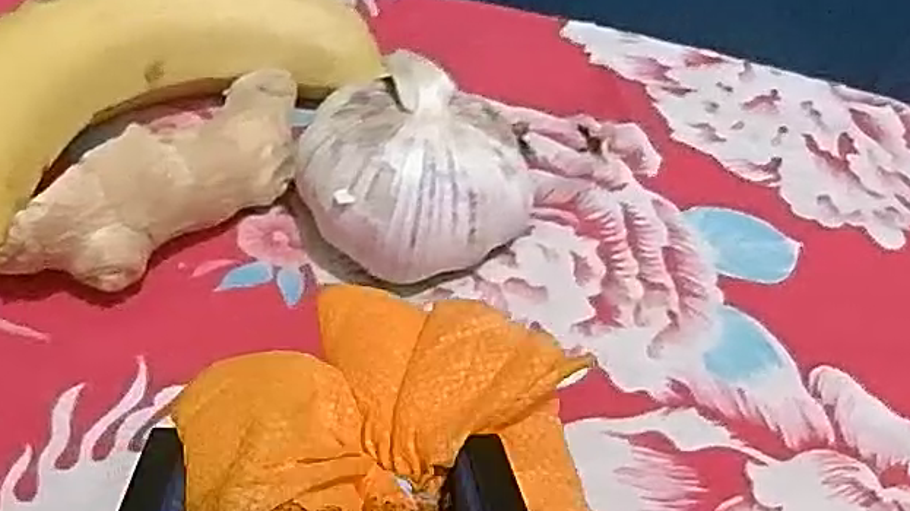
- If the arm picks up objects in order from the right of the image to the left, which does it grab first, the banana or the garlic bulb?
= the garlic bulb
- Excluding the object nearer the right edge of the view, which one remains, the banana or the garlic bulb?
= the banana
